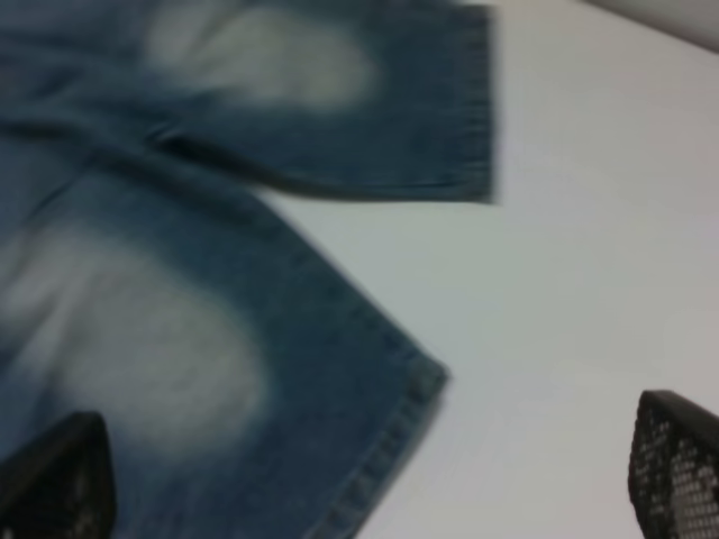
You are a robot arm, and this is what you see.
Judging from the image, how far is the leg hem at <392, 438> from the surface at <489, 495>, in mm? approx 63 mm
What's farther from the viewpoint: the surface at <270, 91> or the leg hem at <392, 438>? The farther one is the surface at <270, 91>.
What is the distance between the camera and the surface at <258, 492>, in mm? Its depth is about 371 mm.
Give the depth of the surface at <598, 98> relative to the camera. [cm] Roughly 52.1 cm from the viewpoint.
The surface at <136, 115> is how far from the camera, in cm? About 43.4 cm.
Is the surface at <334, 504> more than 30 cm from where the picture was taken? Yep
